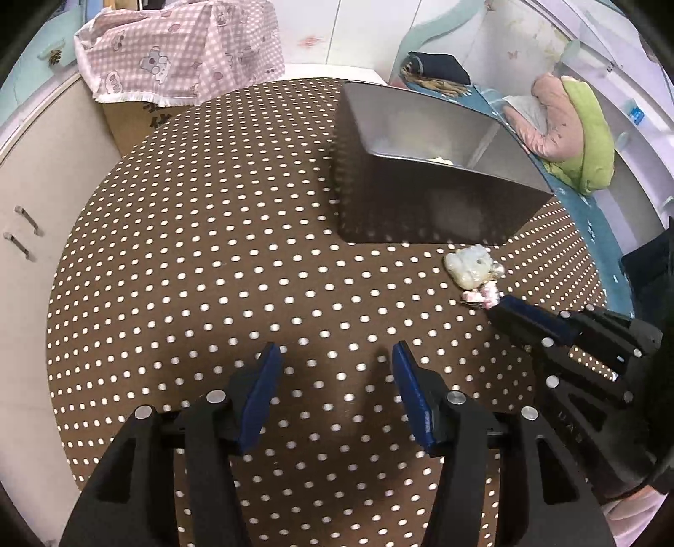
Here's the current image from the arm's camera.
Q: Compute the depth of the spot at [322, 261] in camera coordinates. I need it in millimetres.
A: 155 mm
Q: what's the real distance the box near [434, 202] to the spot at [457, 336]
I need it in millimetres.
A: 82 mm
